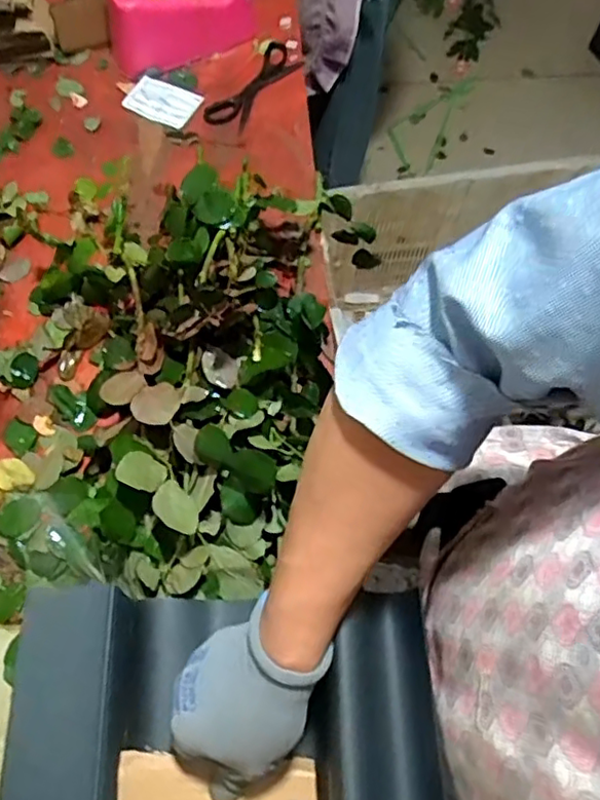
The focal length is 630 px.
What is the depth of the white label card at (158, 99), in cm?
86.9
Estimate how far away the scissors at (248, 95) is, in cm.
86.5
